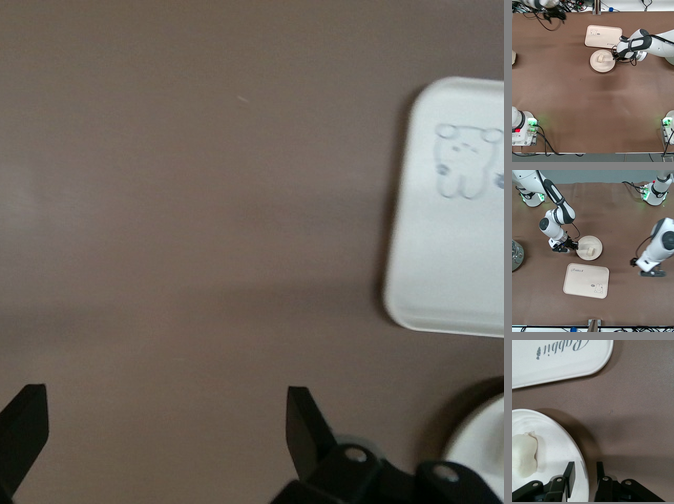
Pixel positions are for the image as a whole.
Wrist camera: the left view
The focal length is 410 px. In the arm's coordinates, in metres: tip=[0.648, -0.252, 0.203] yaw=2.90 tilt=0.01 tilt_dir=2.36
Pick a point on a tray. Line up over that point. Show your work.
Tray: at (462, 210)
Spot straight below the gripper: (179, 303)
Offset right in the picture ≈ 0.250 m
Offset up in the picture ≈ 0.079 m
Picture right, in the arm's axes = (cos(yaw), sin(yaw)) = (cos(2.90), sin(2.90)) = (-0.971, 0.239)
Picture up, in the arm's axes = (-sin(yaw), cos(yaw)) = (-0.239, -0.971)
Move = offset right × picture right + offset up × picture up = 0.250 × (-0.971, 0.239) + 0.079 × (-0.239, -0.971) = (-0.262, -0.017) m
Goal = tip + move = (0.648, -0.252) + (-0.262, -0.017) = (0.386, -0.269) m
Length of the move = √((-0.262)² + (-0.017)²) = 0.263 m
Already lined up (within 0.02 m)? 0.263 ≥ 0.02, so no
